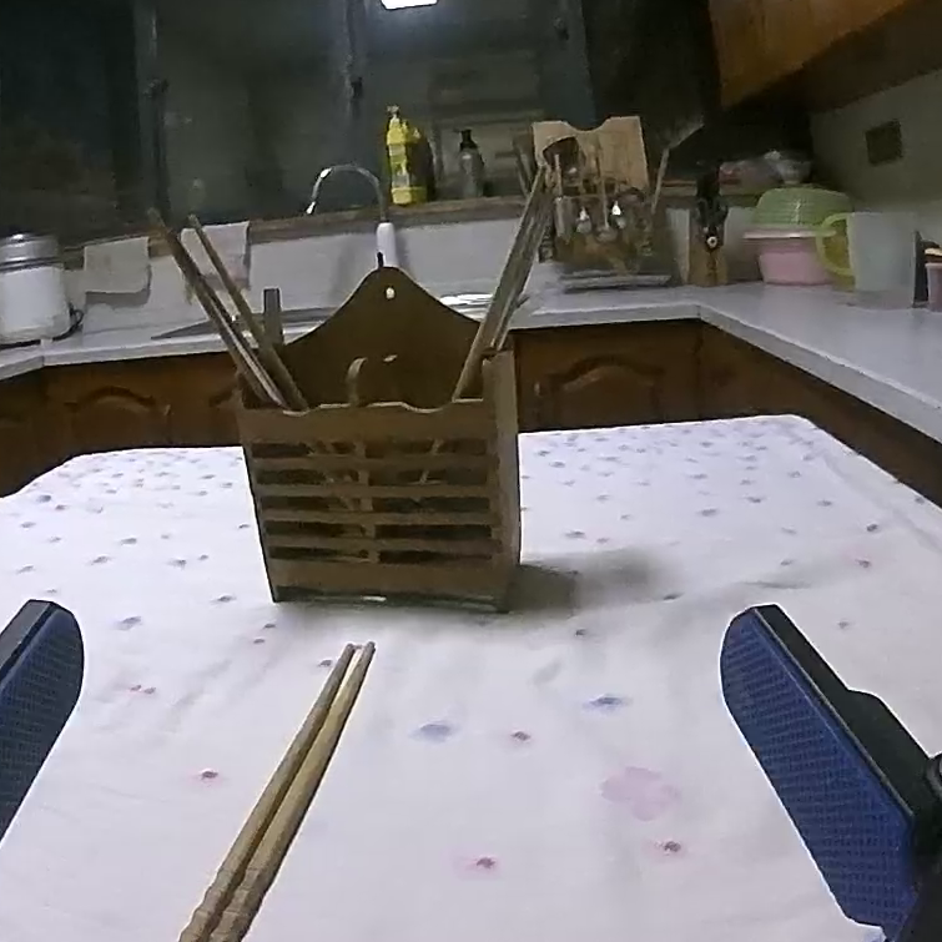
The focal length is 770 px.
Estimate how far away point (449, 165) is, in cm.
202.8
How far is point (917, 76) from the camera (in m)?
1.251
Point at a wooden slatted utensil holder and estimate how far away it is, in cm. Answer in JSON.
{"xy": [383, 494], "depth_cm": 41.0}
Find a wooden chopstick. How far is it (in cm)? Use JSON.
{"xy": [266, 860], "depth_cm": 22.3}
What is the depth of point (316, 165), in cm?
218.3
